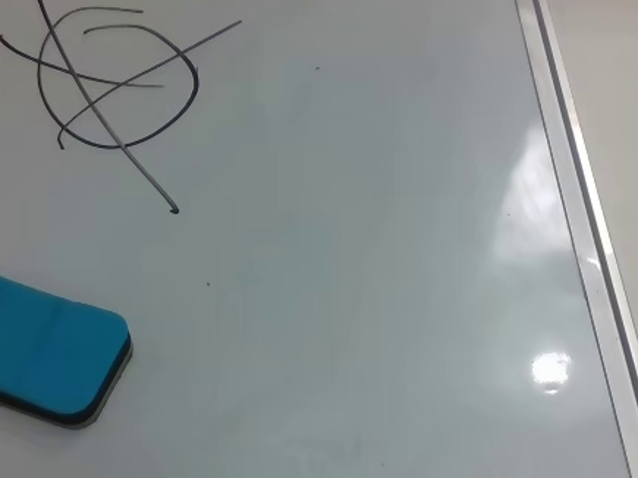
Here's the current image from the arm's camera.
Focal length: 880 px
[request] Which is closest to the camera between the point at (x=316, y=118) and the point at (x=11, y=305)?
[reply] point at (x=11, y=305)
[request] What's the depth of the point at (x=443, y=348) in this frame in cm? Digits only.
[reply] 41.3
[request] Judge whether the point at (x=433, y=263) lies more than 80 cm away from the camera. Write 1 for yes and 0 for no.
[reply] 0
